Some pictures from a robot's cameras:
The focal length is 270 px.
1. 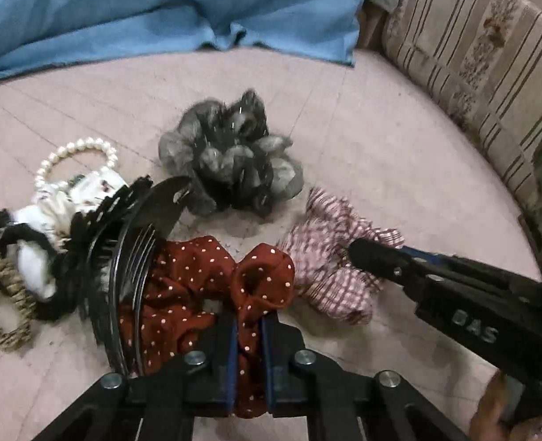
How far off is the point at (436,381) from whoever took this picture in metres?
From where the picture was taken, the point at (436,381) is about 0.149 meters away.
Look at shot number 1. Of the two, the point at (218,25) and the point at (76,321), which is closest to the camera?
Of the point at (218,25) and the point at (76,321), the shallower in depth is the point at (76,321).
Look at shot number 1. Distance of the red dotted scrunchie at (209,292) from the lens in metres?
The scene depth at the red dotted scrunchie at (209,292) is 0.119 meters.
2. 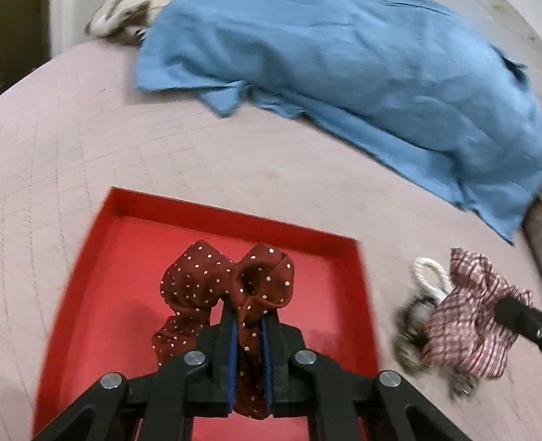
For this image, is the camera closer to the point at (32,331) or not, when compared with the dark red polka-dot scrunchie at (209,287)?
No.
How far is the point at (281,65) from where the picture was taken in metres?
In this image, the depth of the point at (281,65) is roughly 0.403 meters.
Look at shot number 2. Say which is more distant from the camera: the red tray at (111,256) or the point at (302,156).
Comparing how far the red tray at (111,256) and the point at (302,156) are from the camera, the farther is the point at (302,156).
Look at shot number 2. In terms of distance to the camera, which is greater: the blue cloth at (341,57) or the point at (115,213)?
Given the blue cloth at (341,57) and the point at (115,213), the farther one from the lens is the blue cloth at (341,57).
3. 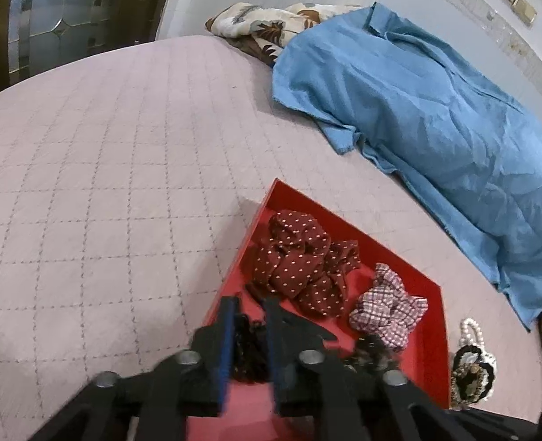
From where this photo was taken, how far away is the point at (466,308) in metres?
From the lens, the point at (466,308) is about 0.346 meters away.
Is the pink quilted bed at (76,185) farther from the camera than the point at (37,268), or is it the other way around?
Ranking the pink quilted bed at (76,185) and the point at (37,268) by depth, the farther comes out as the pink quilted bed at (76,185).
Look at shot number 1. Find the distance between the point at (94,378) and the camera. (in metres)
The depth of the point at (94,378) is 0.105 meters.
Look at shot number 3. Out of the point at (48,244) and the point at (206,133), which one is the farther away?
Between the point at (48,244) and the point at (206,133), the more distant from the lens is the point at (206,133).
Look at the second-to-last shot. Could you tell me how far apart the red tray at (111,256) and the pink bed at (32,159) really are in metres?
Between the red tray at (111,256) and the pink bed at (32,159), the distance is 0.196 meters.
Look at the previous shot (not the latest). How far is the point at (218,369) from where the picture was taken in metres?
The range from the camera to the point at (218,369) is 0.071 meters.
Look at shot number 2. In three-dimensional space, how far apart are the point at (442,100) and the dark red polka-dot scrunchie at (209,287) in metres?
Going straight from the point at (442,100) to the dark red polka-dot scrunchie at (209,287) covers 0.525 meters.
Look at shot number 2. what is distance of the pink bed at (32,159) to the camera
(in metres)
Seen from the camera, the pink bed at (32,159) lies at a depth of 0.231 meters.
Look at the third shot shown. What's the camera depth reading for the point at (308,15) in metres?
From the lens, the point at (308,15) is about 0.545 meters away.
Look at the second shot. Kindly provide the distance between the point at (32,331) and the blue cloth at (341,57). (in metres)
Straight-line distance, the point at (32,331) to the blue cloth at (341,57): 0.540 meters.
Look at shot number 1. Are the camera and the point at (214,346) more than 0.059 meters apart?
Yes.
